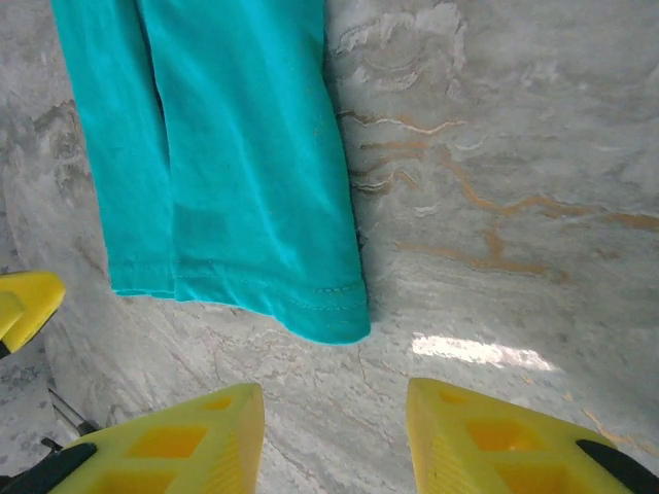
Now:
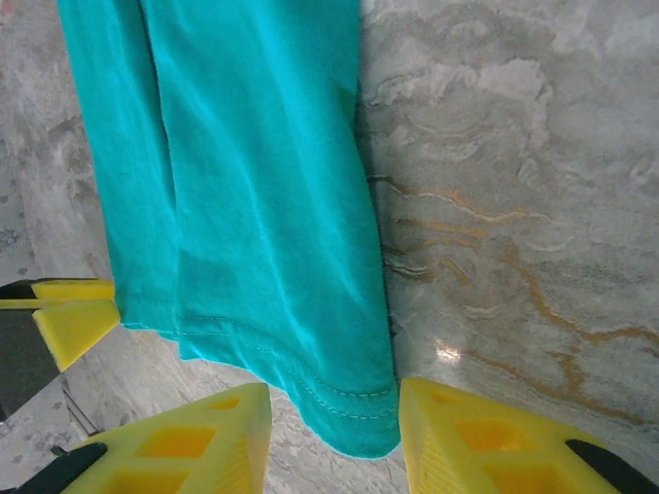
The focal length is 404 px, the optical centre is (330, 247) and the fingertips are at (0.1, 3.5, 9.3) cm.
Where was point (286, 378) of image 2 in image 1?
[272, 299]
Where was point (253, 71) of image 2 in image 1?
[237, 36]
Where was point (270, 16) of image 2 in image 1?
out of view
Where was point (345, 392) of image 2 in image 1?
[322, 289]
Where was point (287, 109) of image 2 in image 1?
[267, 61]
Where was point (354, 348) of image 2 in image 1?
[328, 251]
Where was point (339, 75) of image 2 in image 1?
[309, 29]
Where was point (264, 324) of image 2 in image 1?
[251, 260]
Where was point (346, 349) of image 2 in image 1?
[321, 253]
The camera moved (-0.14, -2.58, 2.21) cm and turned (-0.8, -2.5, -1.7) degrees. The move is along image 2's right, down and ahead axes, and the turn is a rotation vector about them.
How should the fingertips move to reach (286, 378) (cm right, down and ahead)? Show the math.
In image 1: (272, 299)
Lens distortion: small
Without the rotation = (272, 299) rotated by (0.8, 2.5, 1.7) degrees = (289, 292)
Parallax in y = 292 - 378 = -86 px
Pixels from centre = 292 - 247 = 45 px
Depth = (focal length * move down - pixels from centre * move ahead) / parallax = (404 * (-2.58) - 45 * 2.21) / (-86) = (-1042.32 - 99.45) / (-86) = -1141.77 / (-86) = 13.3 cm
Right of the camera = (x - centre x) * depth / focal length = (286 - 330) * 13.3 / 404 = -1.4 cm
Down from the camera = (y - centre y) * depth / focal length = (378 - 247) * 13.3 / 404 = 4.3 cm
From the fingertips = (right, down, depth) - fingertips = (-1.4, 4.3, 13.3) - (0.1, 3.5, 9.3) = (-1.5, 0.8, 4.0) cm
Between the fingers? no
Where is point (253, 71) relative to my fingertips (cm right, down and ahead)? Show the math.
In image 1: (237, 36)
Lens distortion: small
Without the rotation = (237, 36) rotated by (0.8, 2.5, 1.7) degrees = (261, 28)
Parallax in y = 28 - 71 = -43 px
Pixels from centre = 28 - 247 = -219 px
Depth = (focal length * move down - pixels from centre * move ahead) / parallax = (404 * (-2.58) - (-219) * 2.21) / (-43) = (-1042.32 - (-483.99)) / (-43) = -558.33 / (-43) = 13.0 cm
Right of the camera = (x - centre x) * depth / focal length = (253 - 330) * 13.0 / 404 = -2.5 cm
Down from the camera = (y - centre y) * depth / focal length = (71 - 247) * 13.0 / 404 = -5.7 cm
From the fingertips = (right, down, depth) - fingertips = (-2.5, -5.7, 13.0) - (0.1, 3.5, 9.3) = (-2.6, -9.2, 3.7) cm
Between the fingers? no
